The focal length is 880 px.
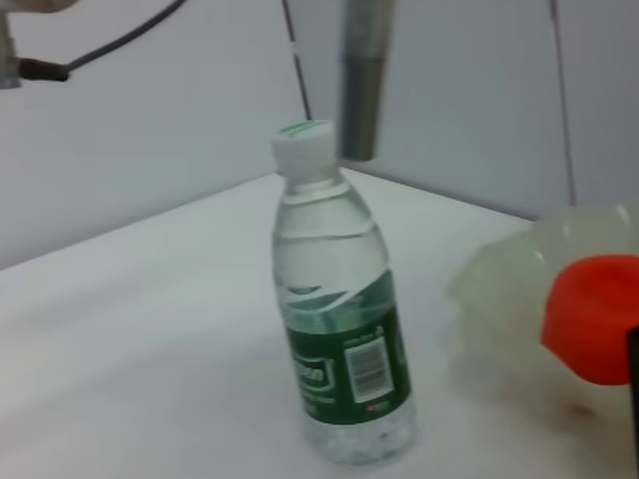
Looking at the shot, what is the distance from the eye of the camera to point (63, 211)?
2.982 feet

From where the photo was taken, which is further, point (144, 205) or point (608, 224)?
point (144, 205)

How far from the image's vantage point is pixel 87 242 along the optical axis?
0.911 metres

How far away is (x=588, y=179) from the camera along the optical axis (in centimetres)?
66.0

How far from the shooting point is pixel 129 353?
0.650m

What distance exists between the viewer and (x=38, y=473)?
0.526 meters

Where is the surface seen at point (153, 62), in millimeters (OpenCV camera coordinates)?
(-170, -181, 911)

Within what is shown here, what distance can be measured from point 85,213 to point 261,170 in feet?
0.659

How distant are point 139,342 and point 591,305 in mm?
346

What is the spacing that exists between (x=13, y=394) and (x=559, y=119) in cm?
44.0

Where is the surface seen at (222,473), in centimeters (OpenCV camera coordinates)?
(-5.3, 12.8, 48.7)

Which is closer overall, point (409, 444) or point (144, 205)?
point (409, 444)

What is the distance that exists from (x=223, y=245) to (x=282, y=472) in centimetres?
37.2

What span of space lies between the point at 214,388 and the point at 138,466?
8.1 centimetres

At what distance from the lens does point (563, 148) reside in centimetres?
67.2

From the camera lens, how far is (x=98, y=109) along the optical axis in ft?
2.945

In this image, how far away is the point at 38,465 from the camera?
1.753ft

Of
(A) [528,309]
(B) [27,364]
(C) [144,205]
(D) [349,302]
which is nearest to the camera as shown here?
(D) [349,302]

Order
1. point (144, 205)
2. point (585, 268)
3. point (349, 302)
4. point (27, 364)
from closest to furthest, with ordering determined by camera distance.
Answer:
point (349, 302)
point (585, 268)
point (27, 364)
point (144, 205)

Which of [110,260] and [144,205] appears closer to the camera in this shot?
[110,260]

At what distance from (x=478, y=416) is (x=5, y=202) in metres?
0.571

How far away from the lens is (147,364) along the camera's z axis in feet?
2.064

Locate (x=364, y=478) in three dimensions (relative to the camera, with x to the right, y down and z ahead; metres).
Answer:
(0.023, 0.122, 0.457)
